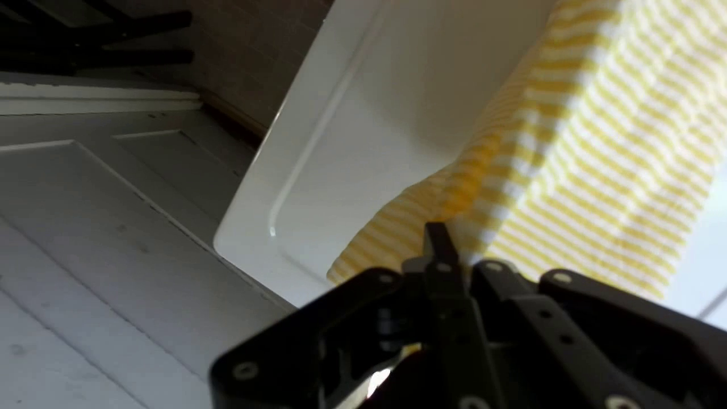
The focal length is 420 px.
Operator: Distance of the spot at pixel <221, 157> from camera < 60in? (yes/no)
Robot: yes
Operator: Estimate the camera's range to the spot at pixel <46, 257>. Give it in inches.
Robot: around 23.1in
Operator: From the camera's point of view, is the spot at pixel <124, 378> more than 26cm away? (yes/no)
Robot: yes
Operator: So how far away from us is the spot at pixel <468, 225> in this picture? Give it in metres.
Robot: around 0.159m
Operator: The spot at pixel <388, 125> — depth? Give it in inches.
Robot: around 12.7in
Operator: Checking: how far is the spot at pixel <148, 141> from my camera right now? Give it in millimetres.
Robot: around 938mm
